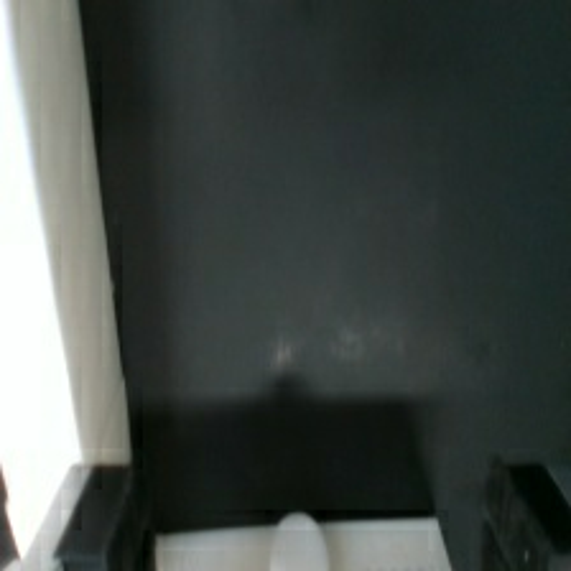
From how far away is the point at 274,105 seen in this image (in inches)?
4.36

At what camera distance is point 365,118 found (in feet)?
0.37

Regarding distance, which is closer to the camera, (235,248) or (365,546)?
(235,248)

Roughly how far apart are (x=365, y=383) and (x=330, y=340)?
17mm

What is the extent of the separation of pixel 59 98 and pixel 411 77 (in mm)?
86

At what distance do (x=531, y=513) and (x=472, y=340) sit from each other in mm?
68

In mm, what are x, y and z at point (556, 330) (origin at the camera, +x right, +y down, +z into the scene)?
(90, 9, 136)

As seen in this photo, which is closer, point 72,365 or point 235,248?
point 72,365

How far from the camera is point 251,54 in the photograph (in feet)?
0.35

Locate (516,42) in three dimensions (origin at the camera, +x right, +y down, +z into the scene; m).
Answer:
(0.061, -0.036, 0.110)

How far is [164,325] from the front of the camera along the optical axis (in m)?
0.13

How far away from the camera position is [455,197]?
0.12m

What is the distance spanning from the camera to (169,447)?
5.53 inches

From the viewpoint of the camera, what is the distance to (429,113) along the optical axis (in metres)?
0.11

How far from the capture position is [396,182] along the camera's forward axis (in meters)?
0.12

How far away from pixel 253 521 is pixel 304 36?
10.0 cm

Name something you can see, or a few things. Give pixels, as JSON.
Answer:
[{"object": "white strip", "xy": [47, 230]}, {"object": "rounded bump", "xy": [296, 541]}]

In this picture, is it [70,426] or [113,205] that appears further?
[113,205]
